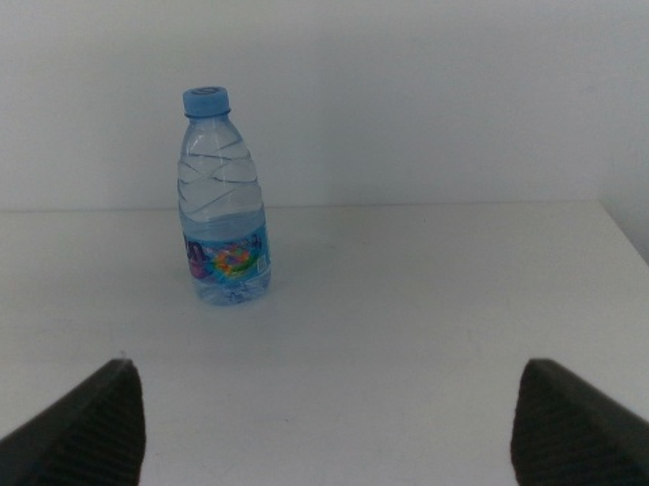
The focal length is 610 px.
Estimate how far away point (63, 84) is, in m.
0.62
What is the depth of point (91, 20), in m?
0.59
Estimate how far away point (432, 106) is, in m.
0.60
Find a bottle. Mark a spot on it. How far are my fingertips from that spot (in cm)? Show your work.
Where the fingertips would meet: pixel (325, 410), depth: about 11.9 cm
Bottle: pixel (222, 217), depth: about 45.1 cm
Ahead = object depth - fingertip depth = 45.1 - 11.9 = 33.2 cm
Right of the fingertips: about -5.5 cm
Down from the fingertips: about -5.3 cm
Straight-line distance = sqrt(ahead^2 + right^2 + down^2) = sqrt(33.2^2 + (-5.5)^2 + (-5.3)^2) = 34.1 cm
